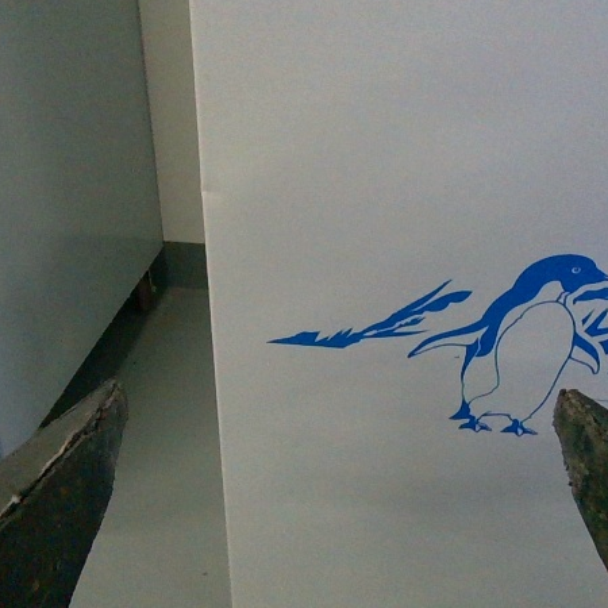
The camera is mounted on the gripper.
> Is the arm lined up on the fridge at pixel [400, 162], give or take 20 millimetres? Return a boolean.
False
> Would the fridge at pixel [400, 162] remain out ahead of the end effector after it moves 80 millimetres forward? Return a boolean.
True
